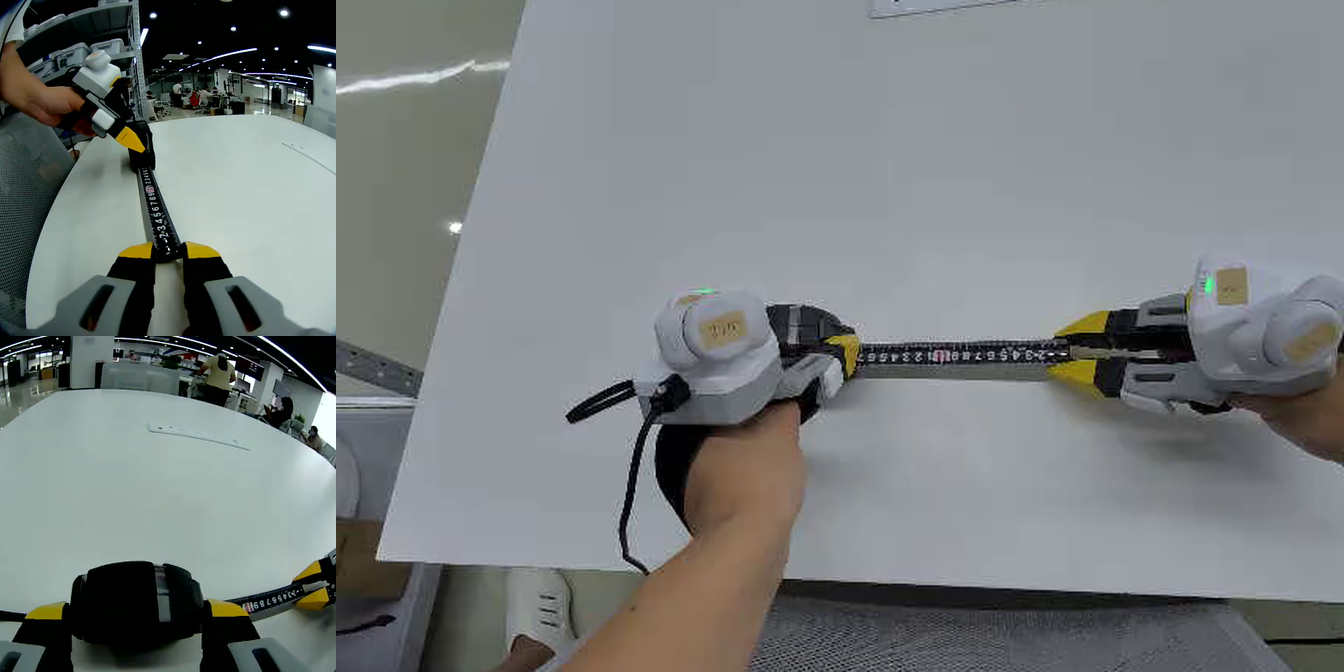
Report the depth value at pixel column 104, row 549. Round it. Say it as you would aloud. Seventeen centimetres.
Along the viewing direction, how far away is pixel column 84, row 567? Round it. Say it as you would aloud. Sixteen centimetres.
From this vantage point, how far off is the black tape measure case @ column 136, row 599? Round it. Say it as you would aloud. Eight centimetres.
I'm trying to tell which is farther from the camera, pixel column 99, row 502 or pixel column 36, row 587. Pixel column 99, row 502.
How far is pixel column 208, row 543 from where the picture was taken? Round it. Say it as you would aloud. Twenty-one centimetres.
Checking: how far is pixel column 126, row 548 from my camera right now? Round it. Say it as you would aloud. Eighteen centimetres.
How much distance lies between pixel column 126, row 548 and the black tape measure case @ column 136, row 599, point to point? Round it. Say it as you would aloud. Eleven centimetres.
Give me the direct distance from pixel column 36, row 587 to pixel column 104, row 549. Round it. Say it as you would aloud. Eight centimetres.
